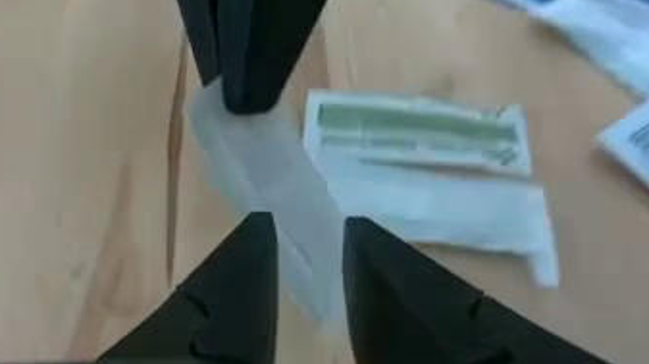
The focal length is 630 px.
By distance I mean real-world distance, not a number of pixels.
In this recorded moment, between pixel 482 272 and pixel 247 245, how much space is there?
0.258 feet

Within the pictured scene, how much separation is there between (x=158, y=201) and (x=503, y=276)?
0.283 feet

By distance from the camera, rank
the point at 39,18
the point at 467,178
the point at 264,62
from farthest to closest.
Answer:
the point at 39,18 > the point at 467,178 > the point at 264,62

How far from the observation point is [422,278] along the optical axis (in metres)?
0.083

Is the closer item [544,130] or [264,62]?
[264,62]

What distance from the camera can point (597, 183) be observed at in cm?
16.8

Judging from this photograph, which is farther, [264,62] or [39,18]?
[39,18]

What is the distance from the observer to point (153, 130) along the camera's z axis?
0.173 meters

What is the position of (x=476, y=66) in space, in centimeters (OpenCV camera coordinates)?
(4.5, -3.5, 19.1)

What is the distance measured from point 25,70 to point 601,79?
0.570ft

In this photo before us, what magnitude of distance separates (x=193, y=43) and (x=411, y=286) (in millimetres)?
71

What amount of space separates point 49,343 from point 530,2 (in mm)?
174

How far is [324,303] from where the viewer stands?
0.144 meters

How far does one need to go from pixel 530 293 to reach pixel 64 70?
0.475 ft

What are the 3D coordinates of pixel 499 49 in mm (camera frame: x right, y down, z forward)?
(53, -41, 196)

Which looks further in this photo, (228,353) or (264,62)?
(264,62)

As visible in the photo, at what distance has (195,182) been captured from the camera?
0.163 metres

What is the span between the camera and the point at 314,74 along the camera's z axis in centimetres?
18.7

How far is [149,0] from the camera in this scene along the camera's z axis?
204 millimetres

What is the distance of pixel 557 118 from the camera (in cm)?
18.1

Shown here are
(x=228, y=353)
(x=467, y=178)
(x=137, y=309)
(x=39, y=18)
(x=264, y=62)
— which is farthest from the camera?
(x=39, y=18)

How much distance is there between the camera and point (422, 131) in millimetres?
176

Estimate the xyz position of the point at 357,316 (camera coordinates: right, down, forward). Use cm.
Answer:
(0.5, 2.0, 9.6)
